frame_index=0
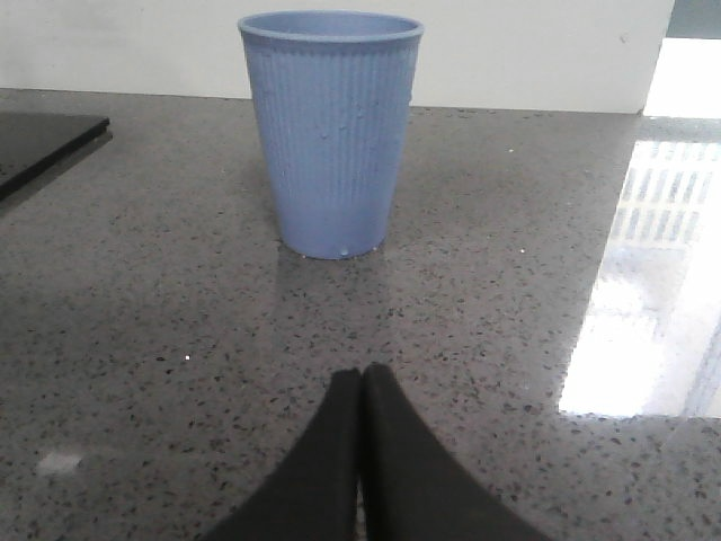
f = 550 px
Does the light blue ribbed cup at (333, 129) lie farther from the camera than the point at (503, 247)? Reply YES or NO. NO
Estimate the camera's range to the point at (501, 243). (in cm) 30.0
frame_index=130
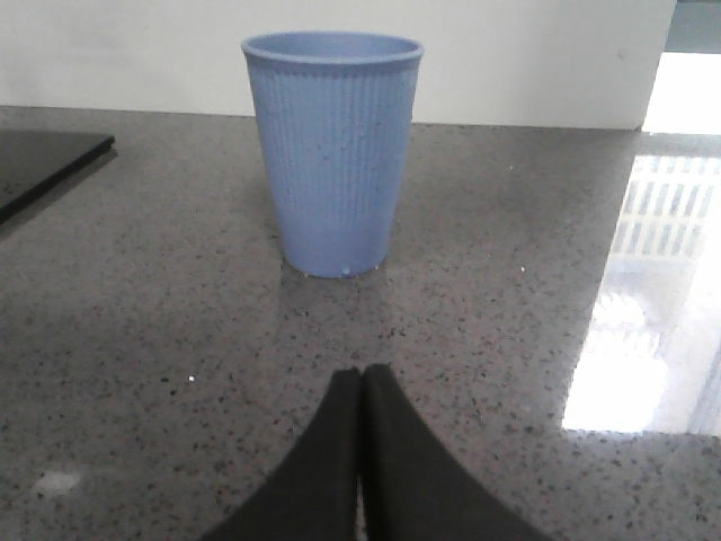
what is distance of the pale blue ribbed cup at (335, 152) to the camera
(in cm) 23.9
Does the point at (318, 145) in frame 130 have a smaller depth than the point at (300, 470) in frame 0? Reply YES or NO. NO
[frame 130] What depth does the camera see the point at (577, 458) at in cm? 18.6
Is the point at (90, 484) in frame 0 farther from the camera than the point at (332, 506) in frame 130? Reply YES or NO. YES
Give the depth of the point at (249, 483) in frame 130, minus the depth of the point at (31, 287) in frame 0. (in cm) -7.6
